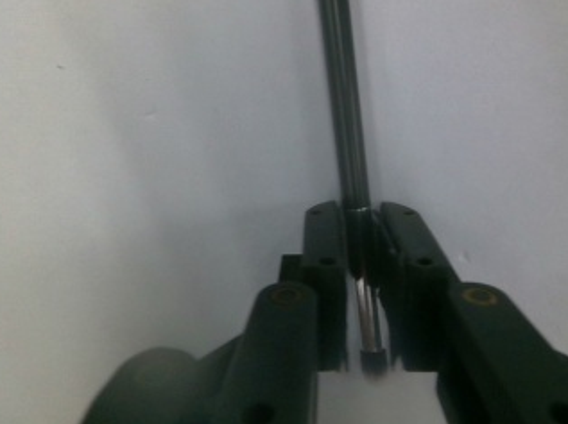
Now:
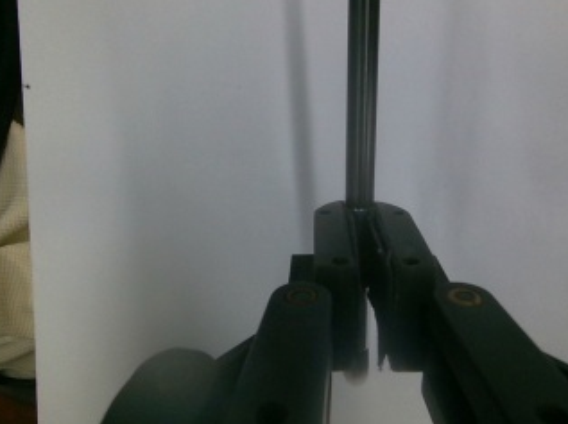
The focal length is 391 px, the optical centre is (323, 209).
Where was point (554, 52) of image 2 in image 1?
out of view
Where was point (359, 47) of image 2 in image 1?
moved
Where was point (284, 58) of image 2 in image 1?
out of view
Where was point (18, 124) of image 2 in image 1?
out of view
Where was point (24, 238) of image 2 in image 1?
out of view
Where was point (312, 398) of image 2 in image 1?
on the gripper
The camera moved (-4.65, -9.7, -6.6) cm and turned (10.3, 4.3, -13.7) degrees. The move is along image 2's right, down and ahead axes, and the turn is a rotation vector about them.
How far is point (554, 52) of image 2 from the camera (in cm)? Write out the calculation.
Match in image 1: out of view, so can't triangulate
Depth by eye ≈ 16.5 cm
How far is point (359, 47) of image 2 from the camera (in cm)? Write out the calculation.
Match in image 1: it moved, so can't triangulate
Depth by eye ≈ 8.1 cm
